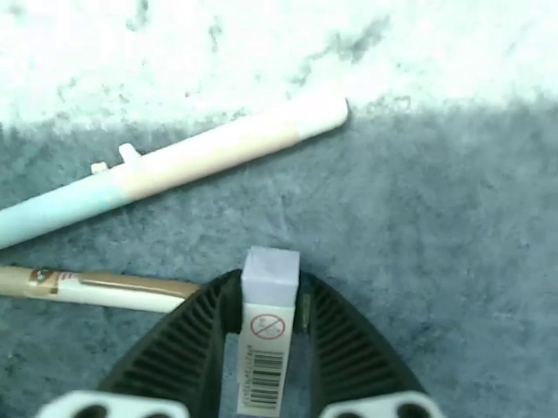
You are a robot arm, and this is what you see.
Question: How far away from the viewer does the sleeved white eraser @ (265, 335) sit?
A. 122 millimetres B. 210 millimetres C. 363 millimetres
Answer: A.

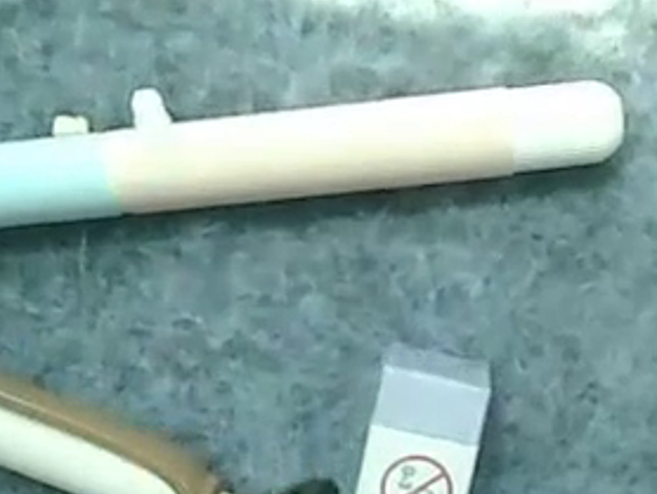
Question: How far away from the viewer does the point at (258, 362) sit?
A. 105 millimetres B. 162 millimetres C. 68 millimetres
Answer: B.

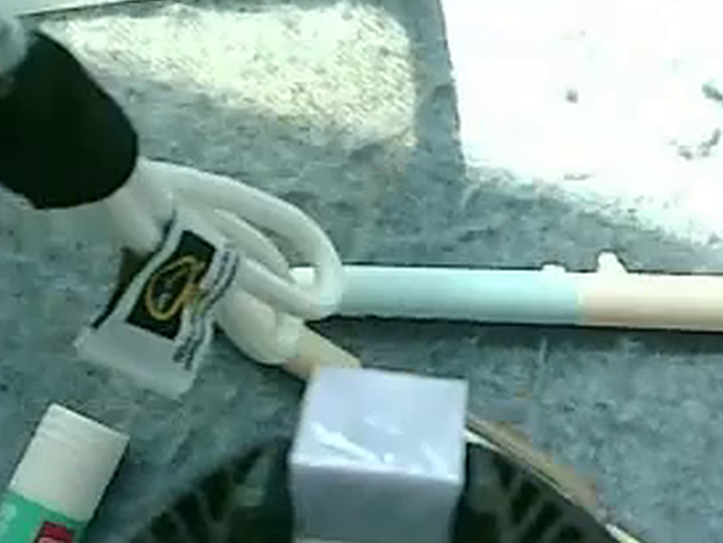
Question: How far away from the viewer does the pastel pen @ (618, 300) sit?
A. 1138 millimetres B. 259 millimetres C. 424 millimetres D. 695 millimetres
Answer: B.

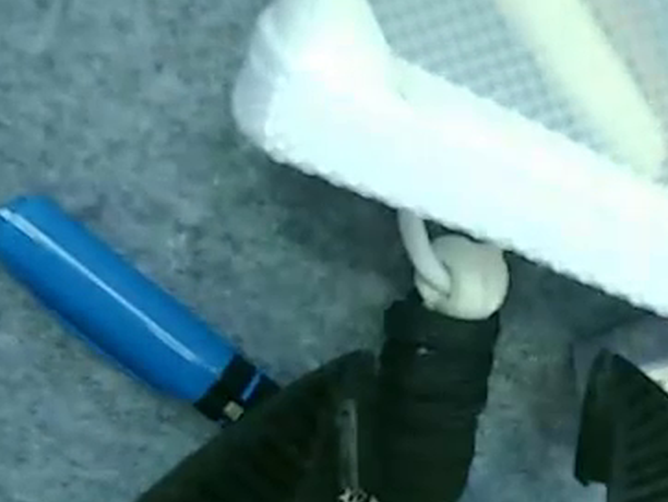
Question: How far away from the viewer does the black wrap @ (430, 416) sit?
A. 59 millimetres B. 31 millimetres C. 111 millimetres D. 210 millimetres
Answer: C.

